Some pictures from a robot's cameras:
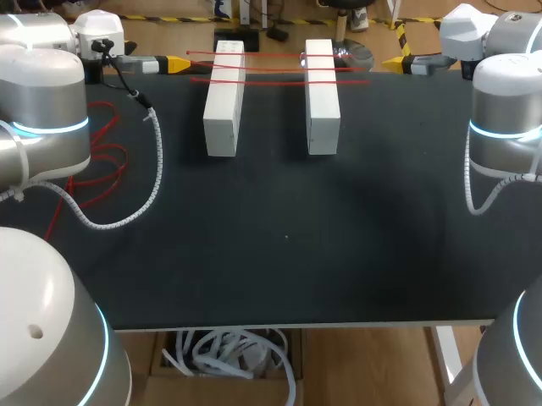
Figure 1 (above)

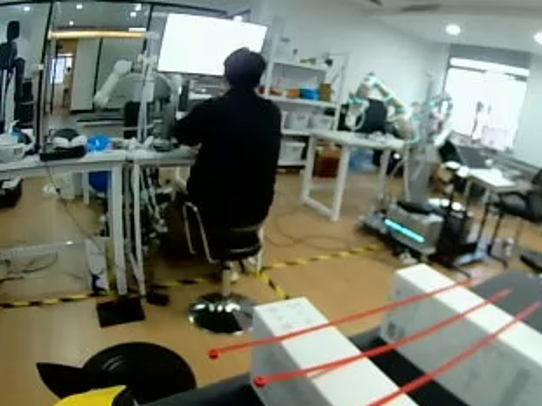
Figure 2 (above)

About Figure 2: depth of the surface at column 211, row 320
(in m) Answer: 1.72 m
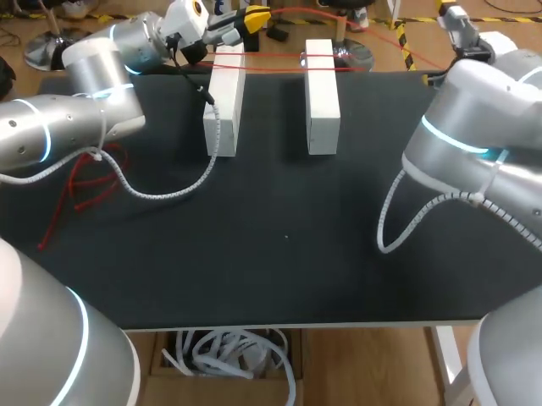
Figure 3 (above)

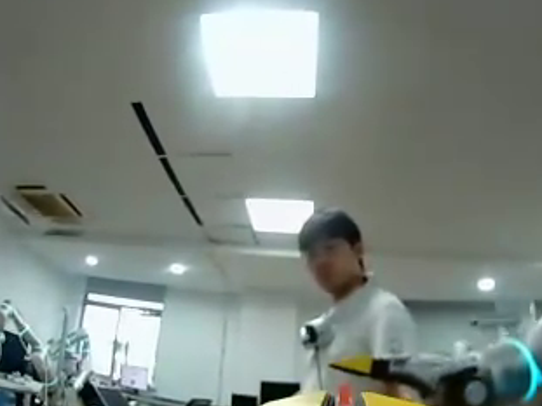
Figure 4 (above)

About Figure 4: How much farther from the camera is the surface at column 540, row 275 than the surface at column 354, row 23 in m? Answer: 2.17 m
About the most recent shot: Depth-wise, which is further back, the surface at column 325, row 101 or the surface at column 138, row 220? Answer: The surface at column 138, row 220
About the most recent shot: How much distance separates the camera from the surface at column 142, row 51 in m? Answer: 1.88 m
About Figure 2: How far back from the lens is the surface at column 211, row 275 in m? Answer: 2.15 m
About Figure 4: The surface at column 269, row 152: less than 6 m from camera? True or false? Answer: True
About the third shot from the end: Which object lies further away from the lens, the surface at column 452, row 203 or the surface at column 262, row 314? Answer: The surface at column 452, row 203
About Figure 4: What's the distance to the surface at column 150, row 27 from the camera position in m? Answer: 1.74 m
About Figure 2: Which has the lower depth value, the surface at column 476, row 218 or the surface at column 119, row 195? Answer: The surface at column 119, row 195
